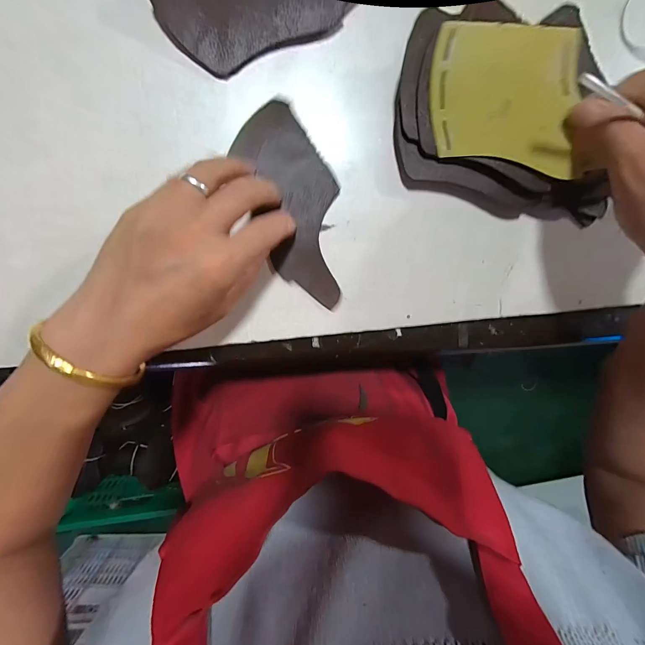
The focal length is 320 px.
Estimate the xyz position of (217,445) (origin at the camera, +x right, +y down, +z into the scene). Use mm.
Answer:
(-112, 131, 341)

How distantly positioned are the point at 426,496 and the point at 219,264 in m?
0.17

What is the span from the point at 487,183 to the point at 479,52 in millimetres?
79

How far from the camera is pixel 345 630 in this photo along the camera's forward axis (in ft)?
0.50

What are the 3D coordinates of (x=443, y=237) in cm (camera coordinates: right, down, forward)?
(9.8, -6.9, 25.9)

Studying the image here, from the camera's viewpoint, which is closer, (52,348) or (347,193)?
(52,348)

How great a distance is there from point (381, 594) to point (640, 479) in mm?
241

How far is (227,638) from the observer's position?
0.15 m

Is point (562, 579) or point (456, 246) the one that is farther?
point (456, 246)

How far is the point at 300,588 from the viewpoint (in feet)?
0.54

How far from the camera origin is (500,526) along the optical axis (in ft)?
0.57

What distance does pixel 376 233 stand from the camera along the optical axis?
10.14 inches

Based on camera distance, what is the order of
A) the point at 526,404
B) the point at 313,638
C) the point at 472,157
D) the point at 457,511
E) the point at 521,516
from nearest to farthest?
1. the point at 313,638
2. the point at 457,511
3. the point at 521,516
4. the point at 472,157
5. the point at 526,404

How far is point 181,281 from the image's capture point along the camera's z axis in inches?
7.11

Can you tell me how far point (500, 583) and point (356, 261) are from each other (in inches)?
8.33

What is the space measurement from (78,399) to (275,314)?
138 mm

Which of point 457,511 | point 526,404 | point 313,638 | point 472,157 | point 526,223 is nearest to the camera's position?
point 313,638

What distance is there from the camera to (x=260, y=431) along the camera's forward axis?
0.33 metres

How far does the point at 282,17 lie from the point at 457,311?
25.2cm

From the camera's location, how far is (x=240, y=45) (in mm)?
227

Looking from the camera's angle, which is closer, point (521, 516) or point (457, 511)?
point (457, 511)

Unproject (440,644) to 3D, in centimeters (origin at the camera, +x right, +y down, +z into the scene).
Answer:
(5.4, 14.7, 14.7)

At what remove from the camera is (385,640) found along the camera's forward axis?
150 millimetres
